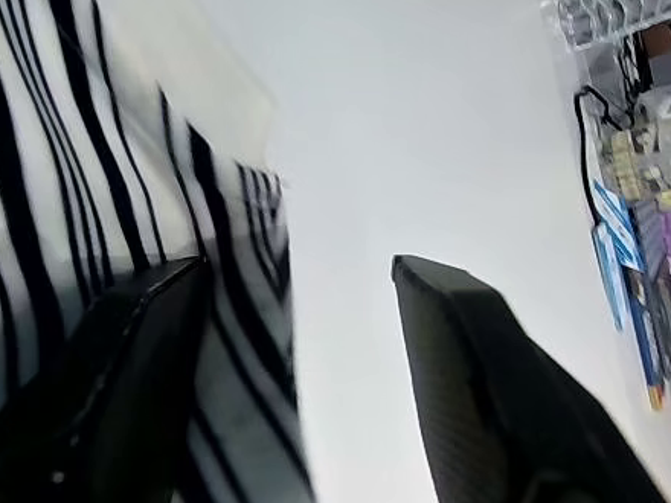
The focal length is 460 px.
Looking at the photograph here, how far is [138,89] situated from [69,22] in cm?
1.7

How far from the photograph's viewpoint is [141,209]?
0.093 meters

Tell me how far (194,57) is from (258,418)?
0.086 meters

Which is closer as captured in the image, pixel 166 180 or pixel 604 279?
pixel 166 180

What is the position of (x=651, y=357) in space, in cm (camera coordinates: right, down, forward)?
(30.3, 10.1, 46.9)

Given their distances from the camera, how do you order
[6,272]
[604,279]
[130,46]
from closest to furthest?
[6,272]
[130,46]
[604,279]

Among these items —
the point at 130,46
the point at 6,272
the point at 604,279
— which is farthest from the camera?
the point at 604,279

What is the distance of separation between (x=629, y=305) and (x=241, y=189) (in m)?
0.430

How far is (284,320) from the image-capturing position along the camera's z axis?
0.111m

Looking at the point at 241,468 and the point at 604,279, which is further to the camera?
the point at 604,279

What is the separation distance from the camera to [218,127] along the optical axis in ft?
0.369

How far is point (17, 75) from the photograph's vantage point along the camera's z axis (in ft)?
0.260

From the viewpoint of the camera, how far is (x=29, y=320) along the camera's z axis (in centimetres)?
7.3

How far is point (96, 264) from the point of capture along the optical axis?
0.084m

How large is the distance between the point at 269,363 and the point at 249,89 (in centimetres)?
7.2

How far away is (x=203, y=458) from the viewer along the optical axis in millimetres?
87

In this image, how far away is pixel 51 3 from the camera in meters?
0.087

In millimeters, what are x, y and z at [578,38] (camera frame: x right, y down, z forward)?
(237, -209, 466)

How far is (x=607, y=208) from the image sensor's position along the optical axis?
17.33 inches

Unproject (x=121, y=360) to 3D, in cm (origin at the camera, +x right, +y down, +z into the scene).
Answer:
(-2.8, 1.4, 6.0)

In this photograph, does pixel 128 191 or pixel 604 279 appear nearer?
pixel 128 191

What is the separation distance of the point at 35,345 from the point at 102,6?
72 millimetres
